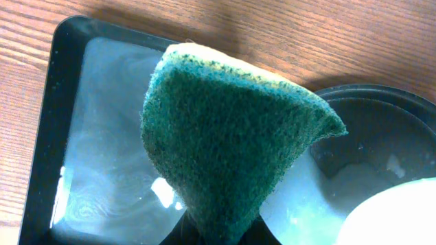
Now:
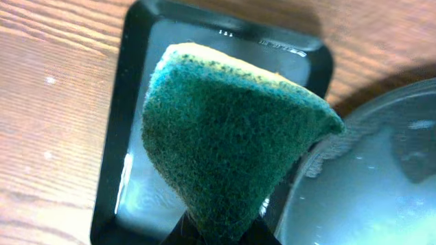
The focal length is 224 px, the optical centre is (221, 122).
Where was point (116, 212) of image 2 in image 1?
[51, 225]
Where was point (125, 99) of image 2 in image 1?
[59, 111]
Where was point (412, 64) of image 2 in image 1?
[319, 76]
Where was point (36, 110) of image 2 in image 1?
out of view
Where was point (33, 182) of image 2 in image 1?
out of view
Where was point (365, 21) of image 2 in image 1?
[277, 41]
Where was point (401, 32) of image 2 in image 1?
[306, 50]
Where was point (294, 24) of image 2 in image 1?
[217, 42]
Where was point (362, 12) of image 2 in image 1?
[274, 33]
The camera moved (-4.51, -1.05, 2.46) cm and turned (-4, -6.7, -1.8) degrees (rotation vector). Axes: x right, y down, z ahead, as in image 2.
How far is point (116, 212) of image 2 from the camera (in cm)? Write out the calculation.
Match in image 1: (51, 225)
Lens distortion: small
Without the rotation = (51, 225) rotated by (4, 6.7, 1.8) degrees = (90, 195)
Parallax in x = 90 - 116 = -26 px
Pixels from centre = 90 - 221 = -131 px
Depth = (focal length * move right - pixels from centre * move ahead) / parallax = (224 * (-4.51) - (-131) * 2.46) / (-26) = (-1010.24 - (-322.26)) / (-26) = -687.98 / (-26) = 26.5 cm
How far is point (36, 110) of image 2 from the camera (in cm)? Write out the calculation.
Match in image 1: out of view, so can't triangulate
Depth ≈ 25.6 cm
